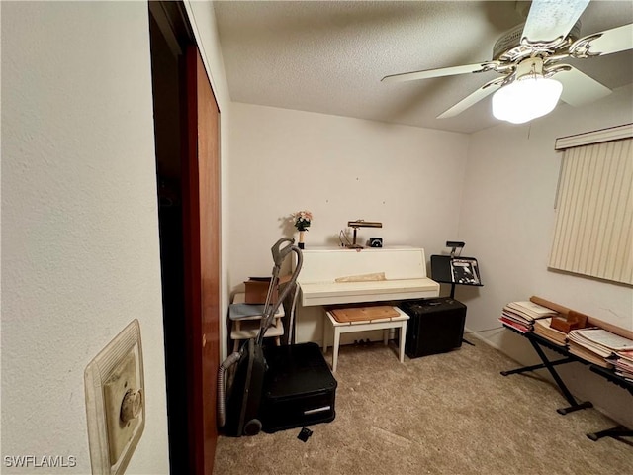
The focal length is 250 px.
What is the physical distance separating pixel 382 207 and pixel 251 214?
4.73ft

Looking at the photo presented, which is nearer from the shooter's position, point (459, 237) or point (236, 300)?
point (236, 300)

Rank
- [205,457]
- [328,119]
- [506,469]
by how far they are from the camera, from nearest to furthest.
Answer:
[205,457] < [506,469] < [328,119]

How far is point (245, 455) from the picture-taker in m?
1.44

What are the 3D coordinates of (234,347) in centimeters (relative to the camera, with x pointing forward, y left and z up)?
(208, 69, -93)

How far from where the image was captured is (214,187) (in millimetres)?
1367

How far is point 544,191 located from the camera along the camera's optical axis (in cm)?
224

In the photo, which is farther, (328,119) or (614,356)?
(328,119)

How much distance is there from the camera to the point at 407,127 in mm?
2754

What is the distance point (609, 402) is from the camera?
5.92 ft

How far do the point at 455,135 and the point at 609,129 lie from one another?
1303 millimetres

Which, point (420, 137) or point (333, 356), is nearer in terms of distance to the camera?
point (333, 356)

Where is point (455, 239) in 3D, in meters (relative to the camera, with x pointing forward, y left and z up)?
(3.13, -1.76, -0.03)

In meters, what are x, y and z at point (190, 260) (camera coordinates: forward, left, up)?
(1.02, 0.52, -0.10)

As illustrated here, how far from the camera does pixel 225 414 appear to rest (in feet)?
5.00

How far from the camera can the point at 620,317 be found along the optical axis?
176 cm

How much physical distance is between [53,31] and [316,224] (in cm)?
239

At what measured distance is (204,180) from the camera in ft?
3.54

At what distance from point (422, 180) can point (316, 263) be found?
1631mm

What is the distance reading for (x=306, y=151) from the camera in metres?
2.52

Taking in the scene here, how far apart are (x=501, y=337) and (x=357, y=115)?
9.04 ft

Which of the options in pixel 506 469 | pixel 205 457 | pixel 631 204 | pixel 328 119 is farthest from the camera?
pixel 328 119

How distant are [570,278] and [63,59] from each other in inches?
119
